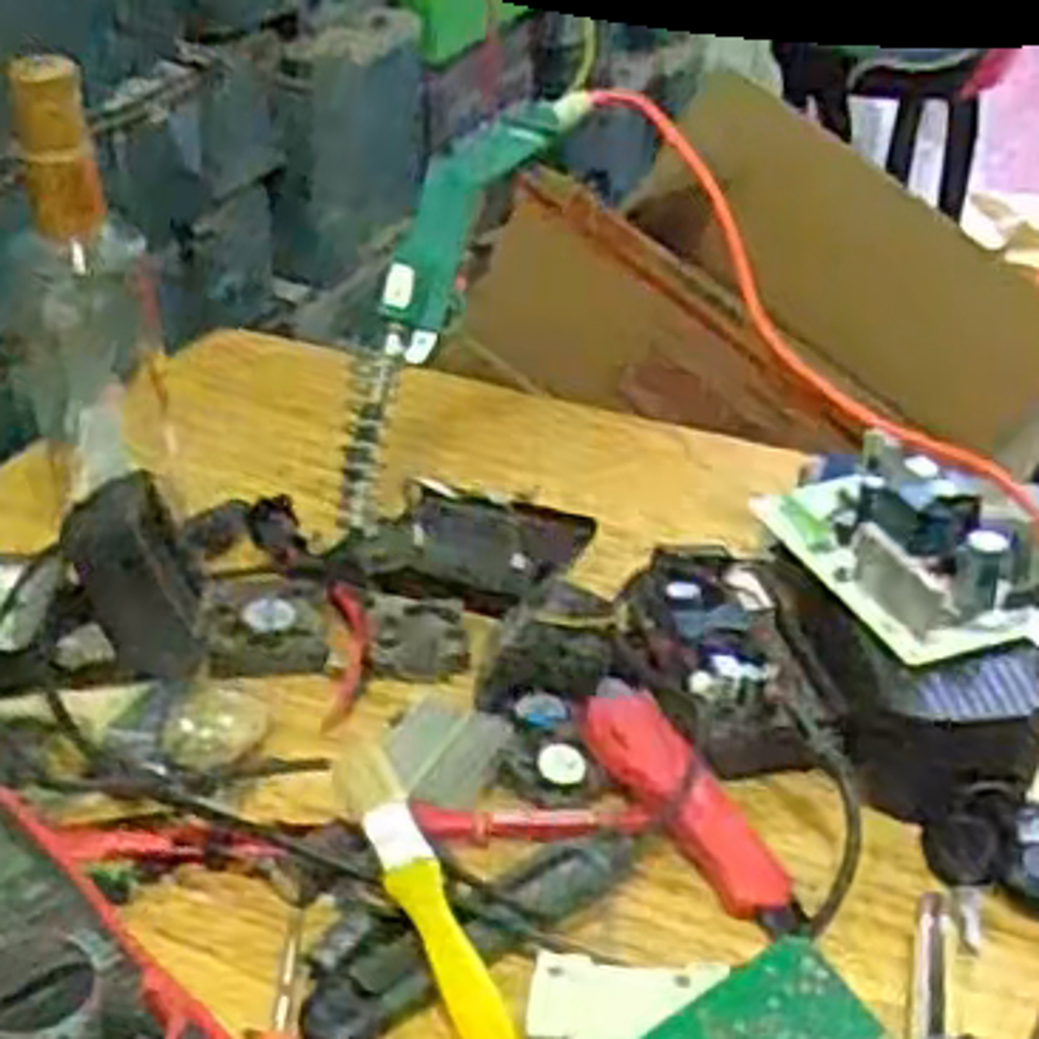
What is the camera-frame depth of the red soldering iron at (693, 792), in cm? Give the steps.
Edges: (600, 683), (803, 934)
Physical size parallel to the image plane ≈ 13.7 cm
Size in the image = √((803 - 600)² + (934 - 683)²) = 323 px
Focal length ≈ 1640 px
Depth = focal length · physical size / size in the image = 1640 · 13.7 / 323 = 69.6 cm
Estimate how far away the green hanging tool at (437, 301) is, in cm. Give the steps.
Edges: (571, 92), (339, 524)
Physical size parallel to the image plane ≈ 25.1 cm
Size in the image = √((571 - 339)² + (524 - 92)²) = 490 px
Depth = focal length · physical size / size in the image = 1640 · 25.1 / 490 = 84.0 cm
